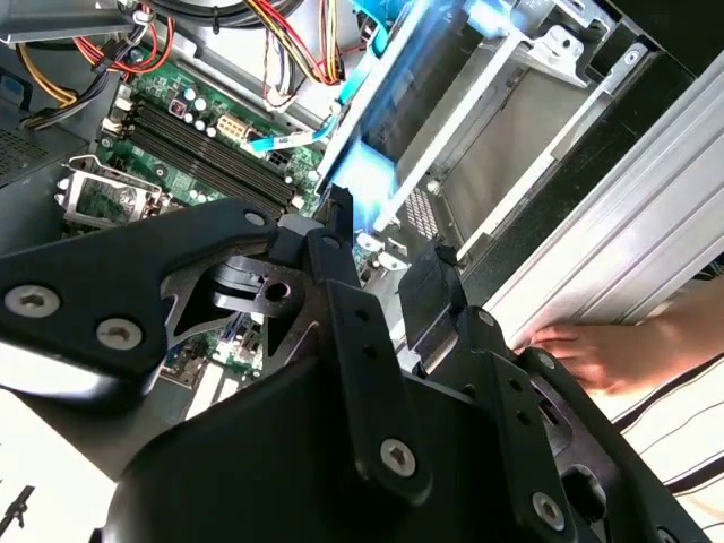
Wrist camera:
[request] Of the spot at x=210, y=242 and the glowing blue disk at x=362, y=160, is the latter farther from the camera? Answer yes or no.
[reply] yes
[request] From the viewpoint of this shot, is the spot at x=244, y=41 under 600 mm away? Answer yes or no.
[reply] yes
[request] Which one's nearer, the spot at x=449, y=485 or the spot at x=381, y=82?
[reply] the spot at x=449, y=485
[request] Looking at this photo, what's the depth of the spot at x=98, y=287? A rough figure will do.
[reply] 70 mm
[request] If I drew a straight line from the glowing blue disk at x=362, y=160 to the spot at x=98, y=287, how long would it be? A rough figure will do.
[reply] 151 mm
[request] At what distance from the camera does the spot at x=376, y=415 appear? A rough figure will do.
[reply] 69 mm
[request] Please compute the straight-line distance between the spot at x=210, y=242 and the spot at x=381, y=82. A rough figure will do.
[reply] 136 mm
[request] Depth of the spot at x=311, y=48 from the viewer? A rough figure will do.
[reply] 311 mm
